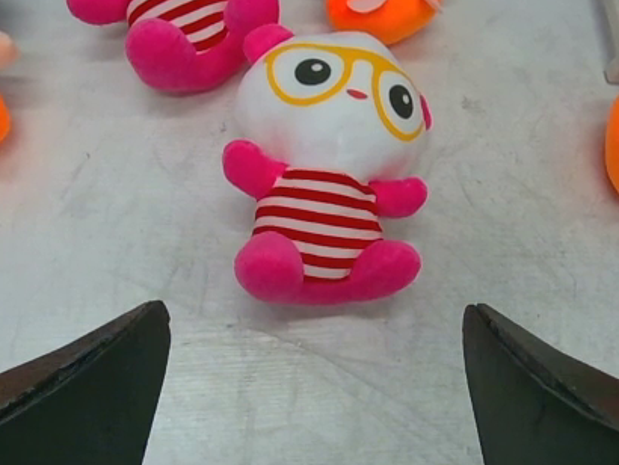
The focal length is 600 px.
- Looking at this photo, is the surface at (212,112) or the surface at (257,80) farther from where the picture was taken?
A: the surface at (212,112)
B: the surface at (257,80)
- A
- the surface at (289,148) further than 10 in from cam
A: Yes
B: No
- A
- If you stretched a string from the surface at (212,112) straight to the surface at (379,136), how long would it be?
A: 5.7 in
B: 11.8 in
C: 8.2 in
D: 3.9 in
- A
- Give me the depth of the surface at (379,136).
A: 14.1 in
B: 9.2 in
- A
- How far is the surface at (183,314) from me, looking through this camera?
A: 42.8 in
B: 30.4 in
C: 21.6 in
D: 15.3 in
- D
